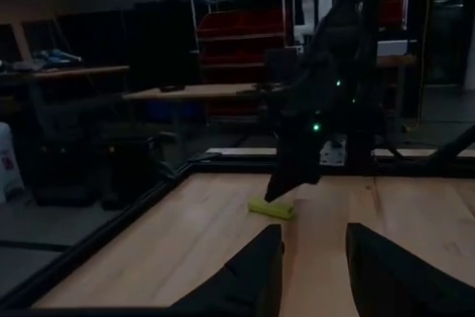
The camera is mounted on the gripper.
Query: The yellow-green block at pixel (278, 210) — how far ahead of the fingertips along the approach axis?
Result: 36.4 cm
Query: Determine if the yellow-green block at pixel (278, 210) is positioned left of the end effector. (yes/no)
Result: yes
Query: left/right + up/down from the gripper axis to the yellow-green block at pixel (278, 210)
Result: 2.4 cm to the left, 15.9 cm down
